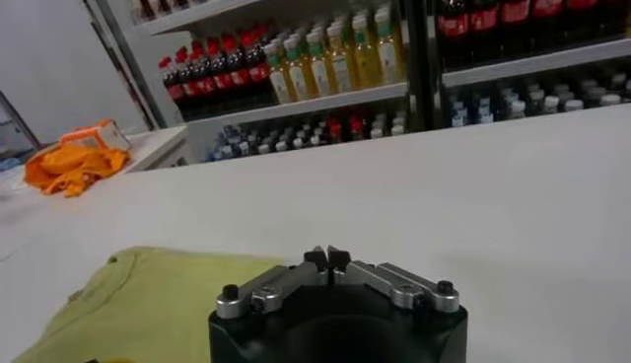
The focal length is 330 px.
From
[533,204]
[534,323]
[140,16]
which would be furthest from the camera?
[140,16]

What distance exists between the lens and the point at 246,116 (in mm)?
1169

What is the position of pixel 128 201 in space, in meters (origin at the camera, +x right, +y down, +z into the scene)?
(-0.367, 0.031, 0.627)

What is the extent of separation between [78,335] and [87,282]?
0.384 ft

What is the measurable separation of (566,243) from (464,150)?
0.193 meters

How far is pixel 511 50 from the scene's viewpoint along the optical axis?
0.883m

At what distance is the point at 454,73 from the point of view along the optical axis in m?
0.904

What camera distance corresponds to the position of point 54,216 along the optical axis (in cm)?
67.0

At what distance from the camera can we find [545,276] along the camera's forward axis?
27.2 cm

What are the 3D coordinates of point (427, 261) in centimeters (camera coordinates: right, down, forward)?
(10.6, 7.5, 31.9)

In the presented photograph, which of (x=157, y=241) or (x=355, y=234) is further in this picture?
(x=157, y=241)

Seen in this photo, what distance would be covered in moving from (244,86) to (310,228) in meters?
0.859

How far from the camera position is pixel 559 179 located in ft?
1.185

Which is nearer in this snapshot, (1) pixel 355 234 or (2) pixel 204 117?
(1) pixel 355 234

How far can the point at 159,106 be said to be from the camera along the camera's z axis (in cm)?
197.1

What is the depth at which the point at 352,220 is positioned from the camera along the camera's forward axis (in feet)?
1.313

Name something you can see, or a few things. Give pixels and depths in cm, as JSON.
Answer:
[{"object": "shirt", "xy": [147, 295], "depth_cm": 37.6}]

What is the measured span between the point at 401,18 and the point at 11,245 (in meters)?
0.969
